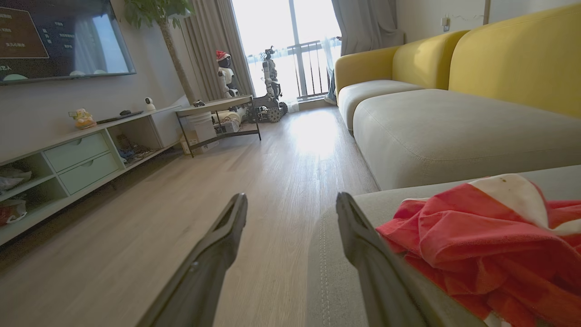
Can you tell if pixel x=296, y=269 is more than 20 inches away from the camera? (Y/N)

Y

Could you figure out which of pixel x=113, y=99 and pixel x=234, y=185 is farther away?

I think pixel x=113, y=99.

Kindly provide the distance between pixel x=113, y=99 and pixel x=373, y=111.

About 86 inches.

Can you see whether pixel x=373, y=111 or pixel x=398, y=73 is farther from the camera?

The farther one is pixel x=398, y=73.

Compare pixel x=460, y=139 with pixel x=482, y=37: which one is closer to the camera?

It's pixel x=460, y=139.

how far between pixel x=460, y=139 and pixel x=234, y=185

~46 inches

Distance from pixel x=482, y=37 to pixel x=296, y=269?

Close to 53 inches.

